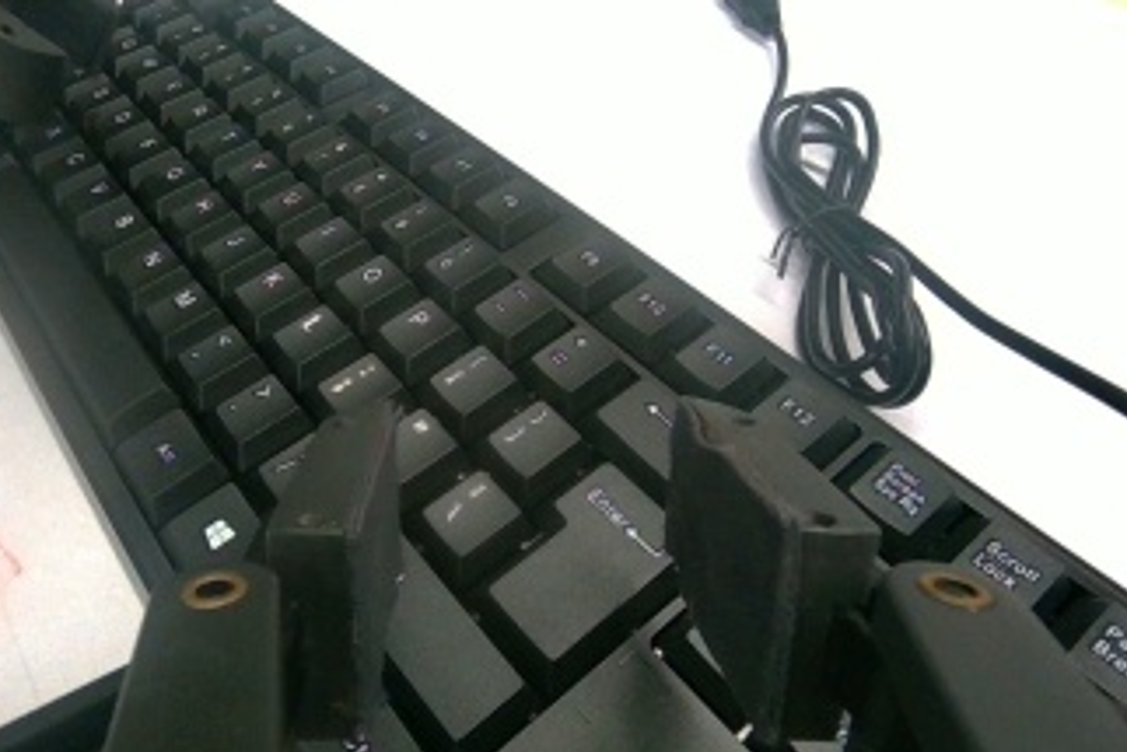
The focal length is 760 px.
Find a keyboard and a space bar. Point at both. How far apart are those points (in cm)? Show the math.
Keyboard: pixel (271, 257), depth ≈ 18.4 cm
Space bar: pixel (117, 379), depth ≈ 16.5 cm
Difference in the image plane ≈ 4.2 cm
Depth difference = 18.4 − 16.5 = 1.9 cm
Distance = √(difference in the image plane² + depth difference²) = √(4.2² + 1.9²) = 4.6 cm
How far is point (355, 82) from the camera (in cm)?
22.8
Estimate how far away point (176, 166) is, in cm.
20.9
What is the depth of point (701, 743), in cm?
11.5
